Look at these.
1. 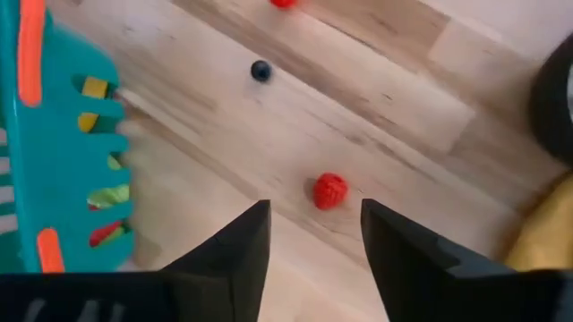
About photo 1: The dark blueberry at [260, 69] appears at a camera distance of two hundred fifteen millimetres.
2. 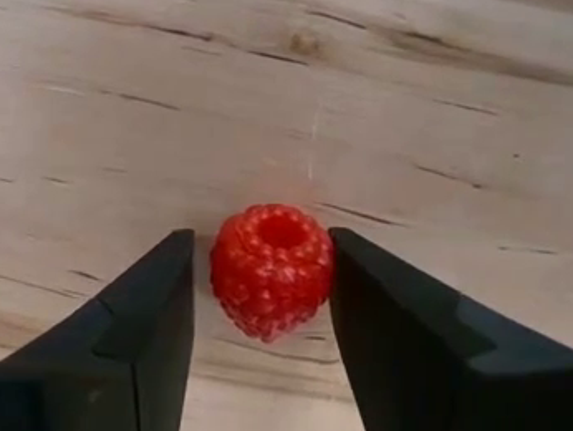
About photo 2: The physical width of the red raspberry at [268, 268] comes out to twenty-four millimetres.
